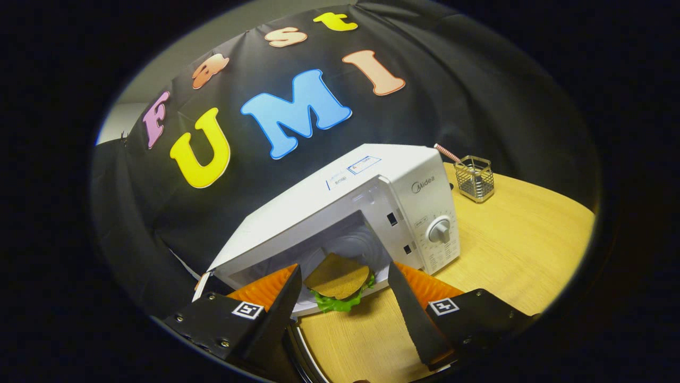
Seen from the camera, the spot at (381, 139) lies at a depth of 0.60 metres.
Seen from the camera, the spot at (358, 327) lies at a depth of 0.23 metres.
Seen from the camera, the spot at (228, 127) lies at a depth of 0.50 metres.
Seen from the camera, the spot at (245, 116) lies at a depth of 0.51 metres.
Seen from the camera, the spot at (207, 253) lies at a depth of 0.61 metres.
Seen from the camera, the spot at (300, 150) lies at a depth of 0.58 metres.
